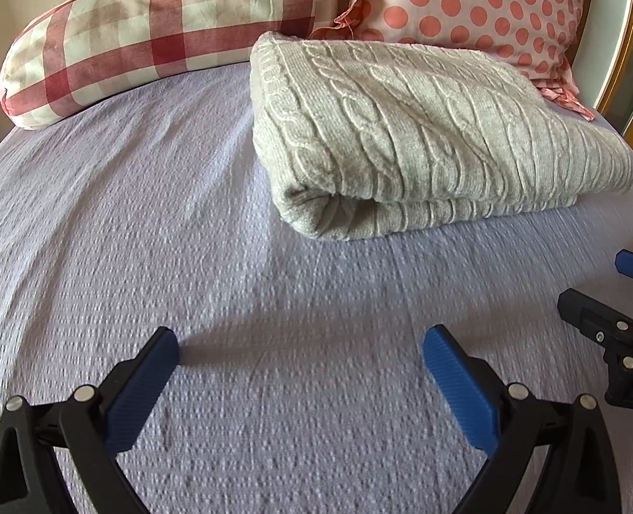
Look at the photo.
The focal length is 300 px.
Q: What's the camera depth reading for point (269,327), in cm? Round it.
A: The camera is 12 cm from point (269,327).
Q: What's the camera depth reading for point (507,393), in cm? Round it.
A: The camera is 7 cm from point (507,393).
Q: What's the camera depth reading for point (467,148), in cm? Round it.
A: The camera is 11 cm from point (467,148).
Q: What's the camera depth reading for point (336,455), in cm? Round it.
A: The camera is 9 cm from point (336,455).
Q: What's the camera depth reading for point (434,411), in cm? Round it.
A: The camera is 10 cm from point (434,411).
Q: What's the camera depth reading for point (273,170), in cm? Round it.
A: The camera is 11 cm from point (273,170).
